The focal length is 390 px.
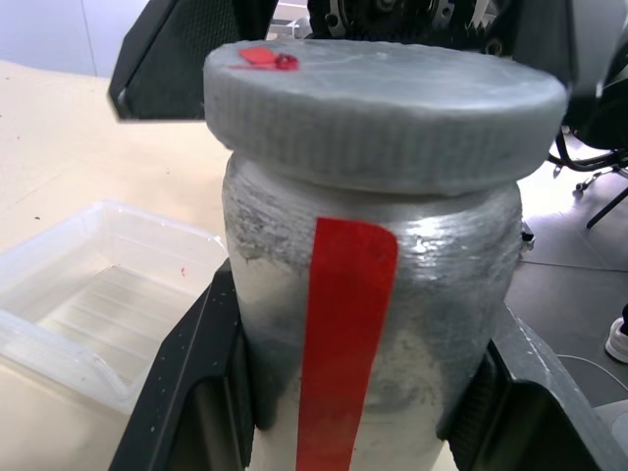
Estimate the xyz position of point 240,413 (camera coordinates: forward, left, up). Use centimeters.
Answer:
(6.3, 1.2, -2.9)

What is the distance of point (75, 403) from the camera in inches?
8.23

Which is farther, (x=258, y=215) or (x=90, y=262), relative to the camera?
(x=90, y=262)

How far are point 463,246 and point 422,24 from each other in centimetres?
9.5

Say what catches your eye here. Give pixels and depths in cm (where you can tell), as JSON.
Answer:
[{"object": "small silvery jar", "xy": [441, 284], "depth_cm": 5.4}, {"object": "clear box", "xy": [60, 284]}]

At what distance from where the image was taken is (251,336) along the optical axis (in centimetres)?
6.2

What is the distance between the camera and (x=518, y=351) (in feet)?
0.20

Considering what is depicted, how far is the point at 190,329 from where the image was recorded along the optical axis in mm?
64

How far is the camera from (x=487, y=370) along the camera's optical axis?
6.1 centimetres

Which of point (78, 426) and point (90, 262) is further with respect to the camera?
point (90, 262)

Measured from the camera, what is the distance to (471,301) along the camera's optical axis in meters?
0.06

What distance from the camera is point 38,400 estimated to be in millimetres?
208

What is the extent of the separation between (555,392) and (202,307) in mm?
57

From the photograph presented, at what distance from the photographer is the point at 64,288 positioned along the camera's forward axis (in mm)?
276

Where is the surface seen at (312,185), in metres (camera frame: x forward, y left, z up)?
(0.053, 0.000, 0.007)

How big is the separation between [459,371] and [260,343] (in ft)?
0.10

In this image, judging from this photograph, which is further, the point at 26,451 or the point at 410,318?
the point at 26,451
